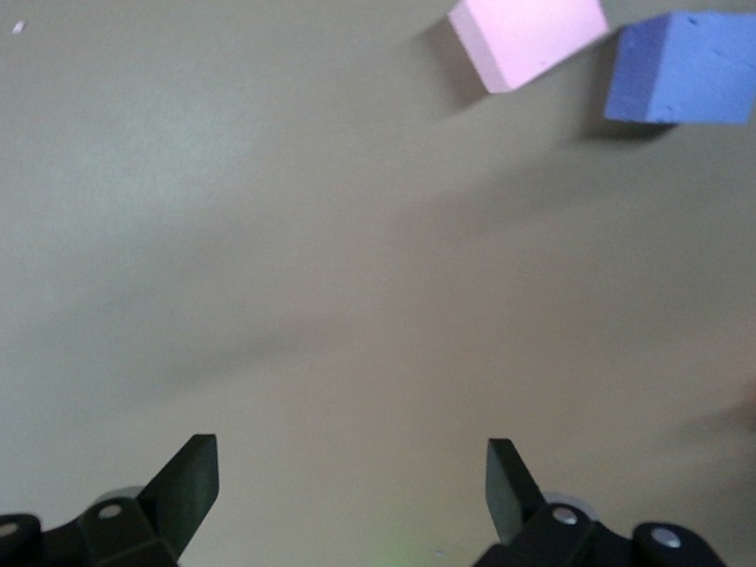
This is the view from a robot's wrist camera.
<question>To set a cup at the far left of the pair in the image, next to which object should it go, the pink block at [526, 36] or the purple block at [678, 70]?</question>
<answer>the pink block</answer>
<question>Were the purple block at [678, 70] swapped with the pink block at [526, 36], would the purple block at [678, 70] move toward the right side of the frame?</question>
<answer>no</answer>
